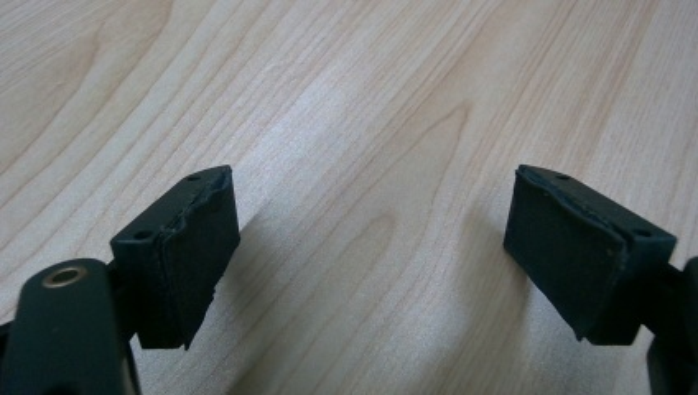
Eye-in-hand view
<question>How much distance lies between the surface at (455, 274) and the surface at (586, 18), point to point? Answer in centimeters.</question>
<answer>Estimated: 12.0 centimeters.</answer>
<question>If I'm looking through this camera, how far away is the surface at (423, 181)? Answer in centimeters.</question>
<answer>10.9 centimeters, roughly.</answer>
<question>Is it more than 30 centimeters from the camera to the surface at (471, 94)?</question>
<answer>nope</answer>
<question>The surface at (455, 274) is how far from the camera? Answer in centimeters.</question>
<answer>Somewhere near 9.7 centimeters.</answer>
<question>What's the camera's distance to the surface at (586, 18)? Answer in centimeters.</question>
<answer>About 14.0 centimeters from the camera.</answer>
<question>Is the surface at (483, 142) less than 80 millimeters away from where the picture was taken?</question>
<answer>nope</answer>
